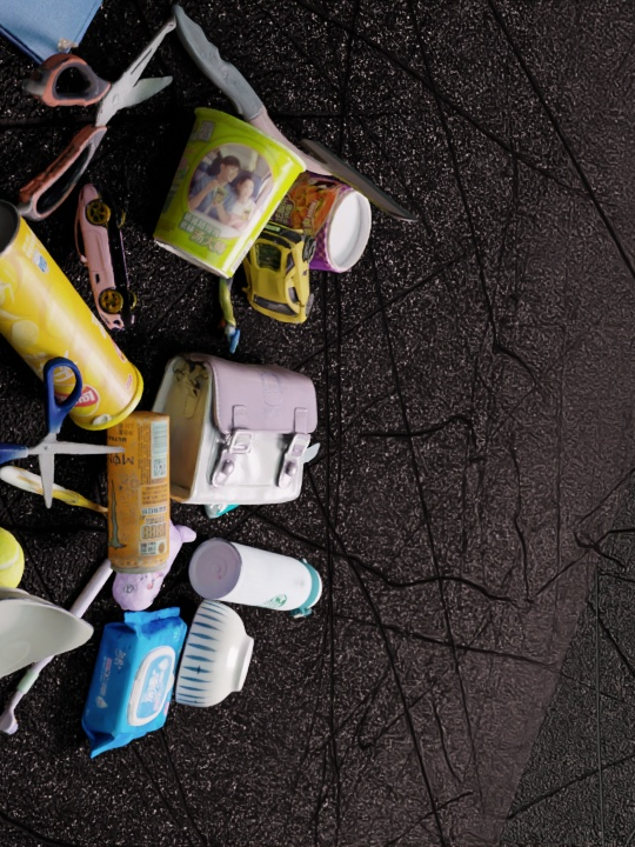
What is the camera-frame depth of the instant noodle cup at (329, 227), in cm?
109.4
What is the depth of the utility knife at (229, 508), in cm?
125.1
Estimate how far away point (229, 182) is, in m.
0.91
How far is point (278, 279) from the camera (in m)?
1.05
